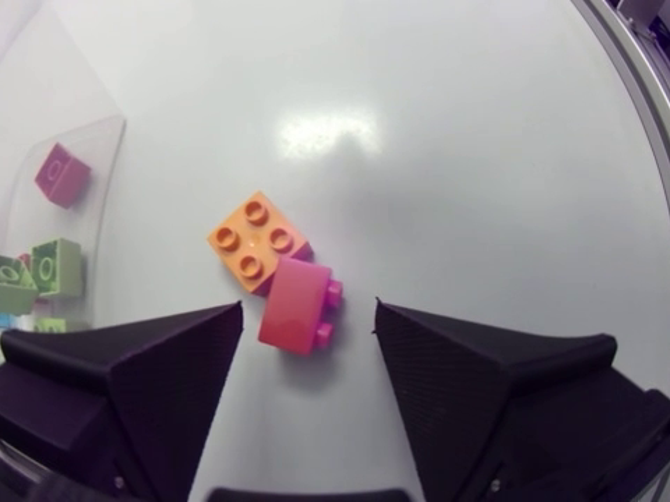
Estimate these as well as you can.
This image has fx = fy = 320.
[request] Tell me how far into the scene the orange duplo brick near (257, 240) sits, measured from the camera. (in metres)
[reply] 0.125
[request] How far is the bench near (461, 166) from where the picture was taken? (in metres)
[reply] 0.148
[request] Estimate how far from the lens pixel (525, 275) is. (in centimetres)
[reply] 13.6
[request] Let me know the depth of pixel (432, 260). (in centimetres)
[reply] 14.0
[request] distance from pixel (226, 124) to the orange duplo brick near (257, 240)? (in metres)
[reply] 0.080
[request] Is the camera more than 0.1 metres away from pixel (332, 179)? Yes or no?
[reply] yes
